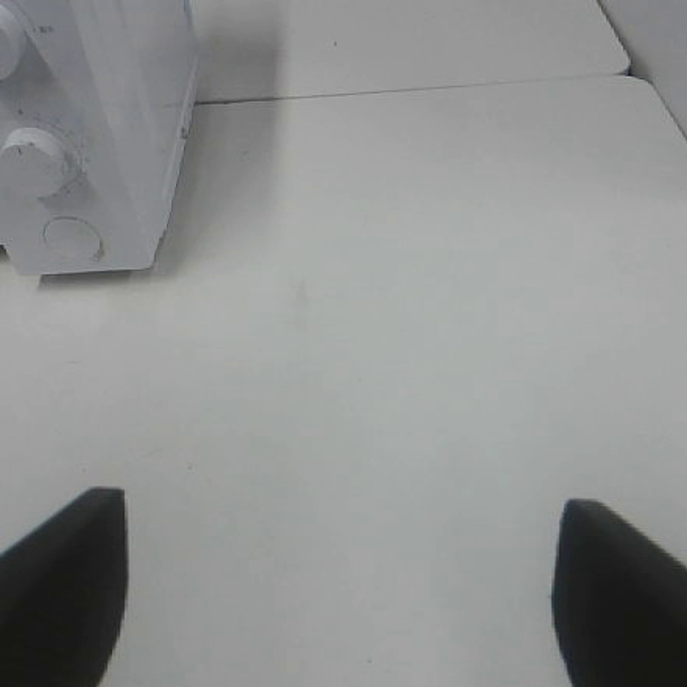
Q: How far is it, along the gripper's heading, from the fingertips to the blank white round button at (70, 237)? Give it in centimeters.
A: 40.3 centimeters
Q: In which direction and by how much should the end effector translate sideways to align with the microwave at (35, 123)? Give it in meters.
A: Left 0.172 meters
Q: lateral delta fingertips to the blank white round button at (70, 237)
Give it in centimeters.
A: Left 17.3 centimeters
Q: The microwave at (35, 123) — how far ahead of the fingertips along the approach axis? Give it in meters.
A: 0.368 meters
